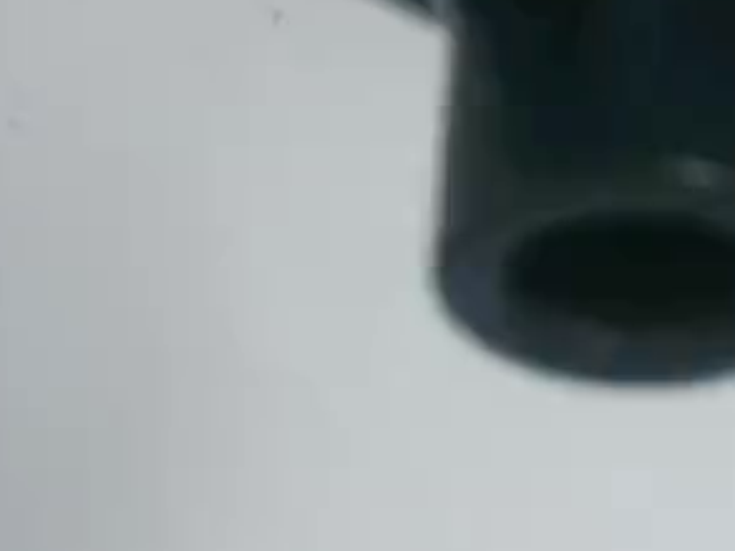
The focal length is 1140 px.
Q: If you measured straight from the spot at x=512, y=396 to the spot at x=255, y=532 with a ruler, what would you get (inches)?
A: 2.7 in.
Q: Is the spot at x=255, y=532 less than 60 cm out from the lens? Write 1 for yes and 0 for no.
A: 1
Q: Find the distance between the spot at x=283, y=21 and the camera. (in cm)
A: 22.6 cm.
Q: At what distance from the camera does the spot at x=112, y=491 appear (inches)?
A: 10.8 in.
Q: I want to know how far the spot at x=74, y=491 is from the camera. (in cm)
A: 27.4 cm.
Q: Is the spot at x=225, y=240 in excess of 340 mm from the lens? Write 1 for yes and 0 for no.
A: 0
